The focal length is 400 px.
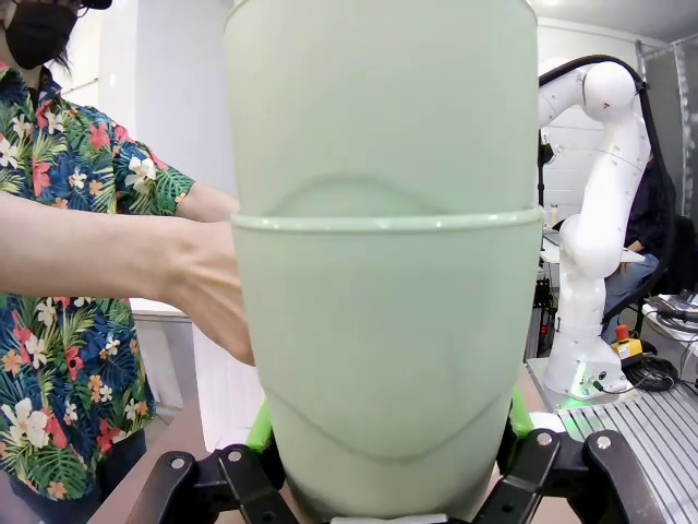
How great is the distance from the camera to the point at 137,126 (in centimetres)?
174.9

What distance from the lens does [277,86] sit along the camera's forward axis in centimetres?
6.1

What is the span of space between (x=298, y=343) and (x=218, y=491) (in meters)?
0.051

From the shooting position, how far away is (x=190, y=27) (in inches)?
83.66

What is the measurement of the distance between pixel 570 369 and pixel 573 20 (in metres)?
4.112

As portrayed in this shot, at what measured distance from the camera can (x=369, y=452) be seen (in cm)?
7.9

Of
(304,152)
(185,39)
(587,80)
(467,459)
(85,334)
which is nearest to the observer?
(304,152)

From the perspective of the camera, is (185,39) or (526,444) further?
(185,39)

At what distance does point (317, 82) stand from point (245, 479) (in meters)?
0.088

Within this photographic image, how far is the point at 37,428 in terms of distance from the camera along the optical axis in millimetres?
405

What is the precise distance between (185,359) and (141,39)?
181.7 centimetres

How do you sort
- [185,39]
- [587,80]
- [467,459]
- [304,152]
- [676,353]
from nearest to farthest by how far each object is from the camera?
[304,152]
[467,459]
[587,80]
[676,353]
[185,39]

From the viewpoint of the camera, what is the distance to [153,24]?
5.717 ft

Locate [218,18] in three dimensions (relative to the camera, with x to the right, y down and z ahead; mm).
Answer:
(-1021, -1943, 2487)

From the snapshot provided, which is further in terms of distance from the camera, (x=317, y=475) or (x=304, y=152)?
(x=317, y=475)

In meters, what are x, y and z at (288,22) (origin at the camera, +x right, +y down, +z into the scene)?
(-0.010, -0.041, 0.056)

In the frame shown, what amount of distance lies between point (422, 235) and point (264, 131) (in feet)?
0.107

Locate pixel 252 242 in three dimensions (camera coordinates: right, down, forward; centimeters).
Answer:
(-1.9, -0.5, 7.3)

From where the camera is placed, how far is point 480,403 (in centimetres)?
8.0

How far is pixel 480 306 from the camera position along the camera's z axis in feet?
0.229

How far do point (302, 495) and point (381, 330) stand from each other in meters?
0.058

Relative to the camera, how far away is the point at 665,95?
2823 millimetres

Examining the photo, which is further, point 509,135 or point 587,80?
point 587,80
